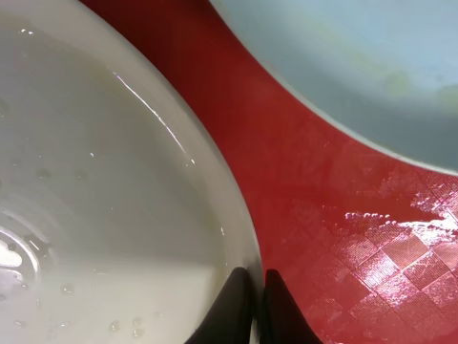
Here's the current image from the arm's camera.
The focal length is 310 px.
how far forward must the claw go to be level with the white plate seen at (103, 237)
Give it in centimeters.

1.0 cm in the pointing direction.

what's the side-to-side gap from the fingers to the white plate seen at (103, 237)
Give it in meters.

0.049 m to the left, approximately.

